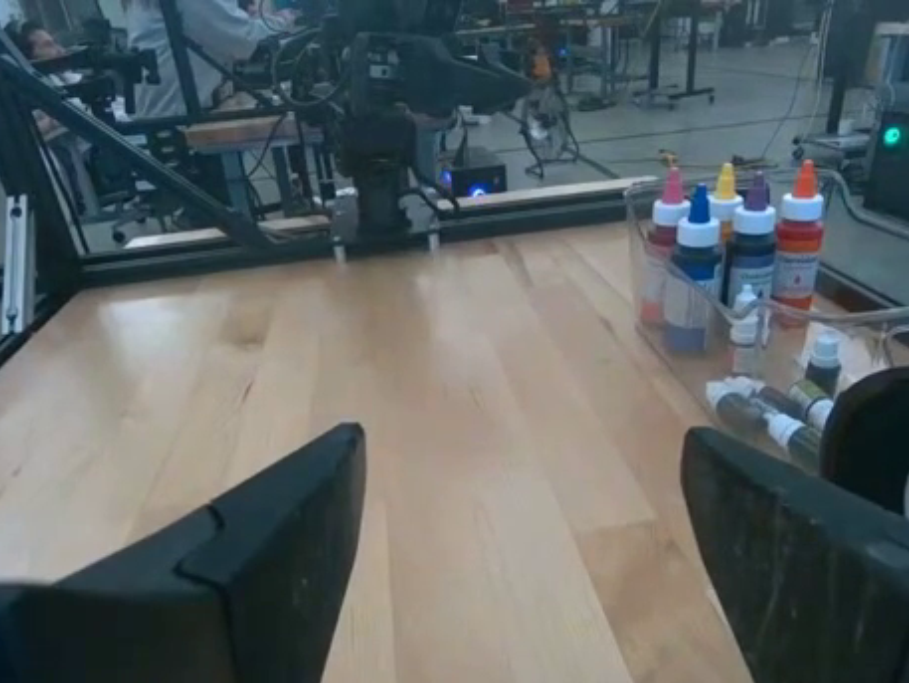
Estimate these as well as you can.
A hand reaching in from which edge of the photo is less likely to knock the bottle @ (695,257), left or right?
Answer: left
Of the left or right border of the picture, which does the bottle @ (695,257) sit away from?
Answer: left
